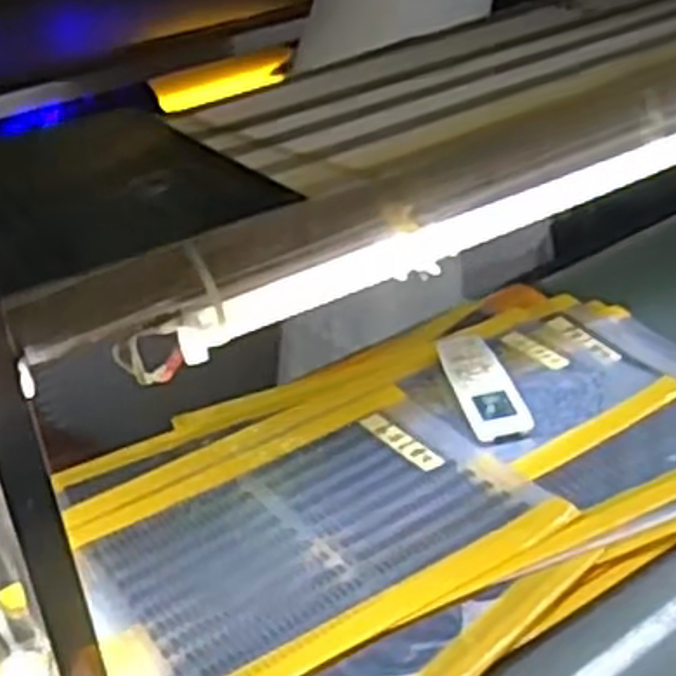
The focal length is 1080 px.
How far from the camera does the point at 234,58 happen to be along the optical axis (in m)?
2.111

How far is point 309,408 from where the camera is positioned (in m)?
1.045

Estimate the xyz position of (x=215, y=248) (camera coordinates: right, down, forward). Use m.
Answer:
(-0.073, -0.053, 0.643)

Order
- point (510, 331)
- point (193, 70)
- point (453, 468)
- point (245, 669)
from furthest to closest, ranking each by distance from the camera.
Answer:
1. point (193, 70)
2. point (510, 331)
3. point (453, 468)
4. point (245, 669)

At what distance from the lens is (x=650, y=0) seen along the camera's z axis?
3.522 ft

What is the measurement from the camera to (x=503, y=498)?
2.967 ft

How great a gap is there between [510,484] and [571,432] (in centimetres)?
9.3

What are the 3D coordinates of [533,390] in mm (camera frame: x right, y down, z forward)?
(189, 51, 1044)

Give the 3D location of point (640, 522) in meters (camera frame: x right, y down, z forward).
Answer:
(0.241, 0.147, 0.862)

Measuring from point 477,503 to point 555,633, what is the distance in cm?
13.8

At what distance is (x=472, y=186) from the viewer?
71.9 centimetres

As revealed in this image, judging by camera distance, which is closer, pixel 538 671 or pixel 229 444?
pixel 538 671

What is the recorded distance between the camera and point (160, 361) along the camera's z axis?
666mm

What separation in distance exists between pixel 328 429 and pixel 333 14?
0.701m

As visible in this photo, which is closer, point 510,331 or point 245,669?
point 245,669

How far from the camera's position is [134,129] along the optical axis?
85.1cm

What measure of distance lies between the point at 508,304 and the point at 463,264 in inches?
18.81

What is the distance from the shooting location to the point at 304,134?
84.8cm

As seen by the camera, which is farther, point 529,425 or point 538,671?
point 529,425

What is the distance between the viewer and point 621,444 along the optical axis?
0.946m

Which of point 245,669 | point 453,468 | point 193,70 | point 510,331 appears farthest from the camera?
point 193,70

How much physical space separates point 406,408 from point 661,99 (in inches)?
14.57

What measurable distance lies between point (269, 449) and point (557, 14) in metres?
0.520
